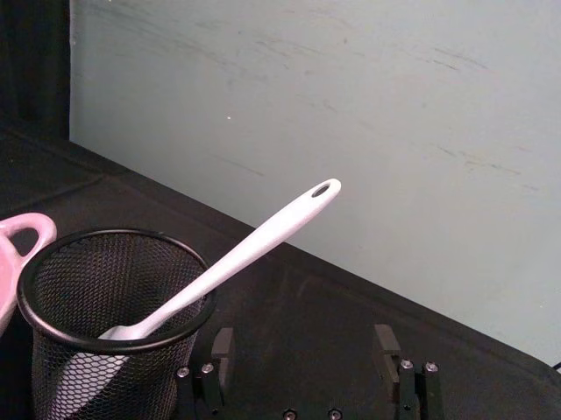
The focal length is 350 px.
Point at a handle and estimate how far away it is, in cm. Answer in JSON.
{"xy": [296, 213], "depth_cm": 16.7}
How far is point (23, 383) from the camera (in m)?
0.23
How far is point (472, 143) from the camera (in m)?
0.62
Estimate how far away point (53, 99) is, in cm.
79.0
